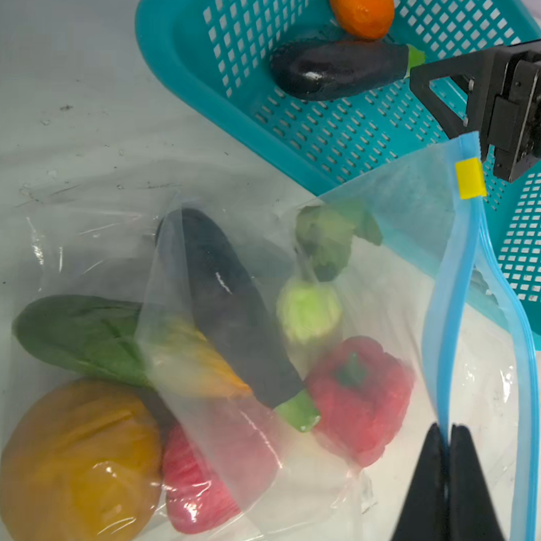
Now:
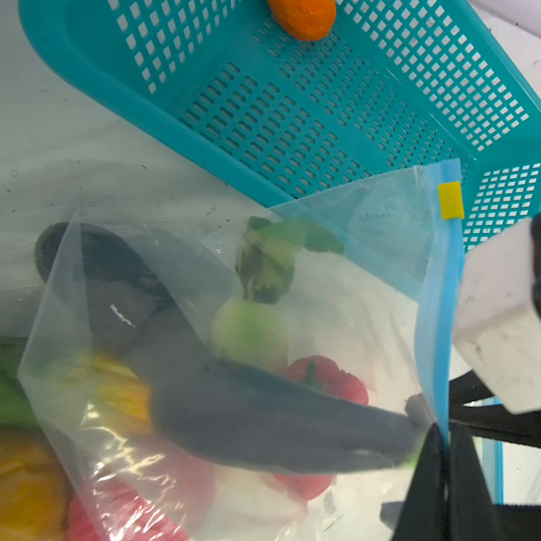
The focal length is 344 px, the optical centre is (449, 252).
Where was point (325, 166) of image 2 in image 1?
[378, 166]
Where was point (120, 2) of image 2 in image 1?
[212, 15]
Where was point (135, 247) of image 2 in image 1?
[212, 240]
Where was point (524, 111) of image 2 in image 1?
out of view
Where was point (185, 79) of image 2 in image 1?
[256, 84]
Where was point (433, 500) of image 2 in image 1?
on the gripper
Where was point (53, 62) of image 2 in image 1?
[162, 72]
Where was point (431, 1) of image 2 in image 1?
[486, 4]
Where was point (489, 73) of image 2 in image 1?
hidden
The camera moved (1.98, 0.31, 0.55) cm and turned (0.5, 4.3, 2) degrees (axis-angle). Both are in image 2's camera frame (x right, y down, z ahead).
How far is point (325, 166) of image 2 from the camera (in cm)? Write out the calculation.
In image 1: (378, 166)
Lens distortion: small, but non-square pixels can throw off triangulation
Depth by eye ≈ 33.0 cm
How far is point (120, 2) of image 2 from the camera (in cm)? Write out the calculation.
In image 1: (212, 15)
Lens distortion: small, but non-square pixels can throw off triangulation
Depth by eye ≈ 18.4 cm
